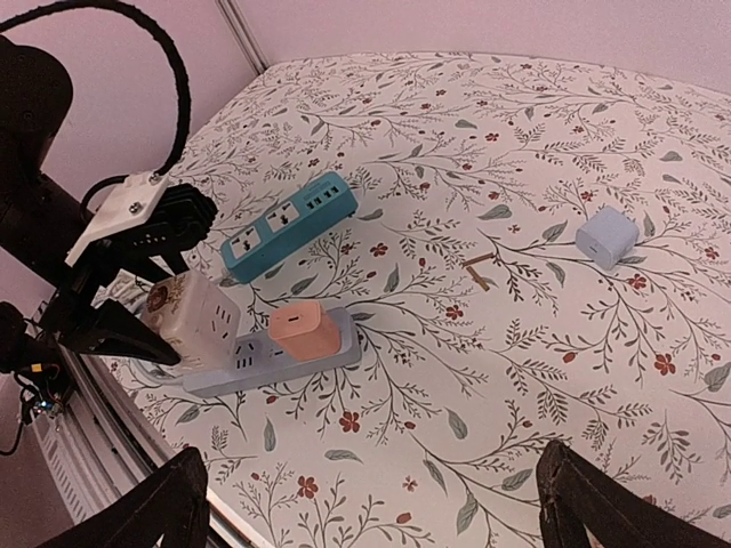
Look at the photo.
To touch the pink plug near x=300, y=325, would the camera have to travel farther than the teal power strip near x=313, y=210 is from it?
no
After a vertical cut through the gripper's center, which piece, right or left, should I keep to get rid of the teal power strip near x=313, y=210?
right
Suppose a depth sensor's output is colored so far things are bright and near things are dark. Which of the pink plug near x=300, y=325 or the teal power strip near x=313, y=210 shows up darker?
the pink plug
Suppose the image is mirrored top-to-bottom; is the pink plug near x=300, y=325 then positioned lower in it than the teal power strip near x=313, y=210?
no
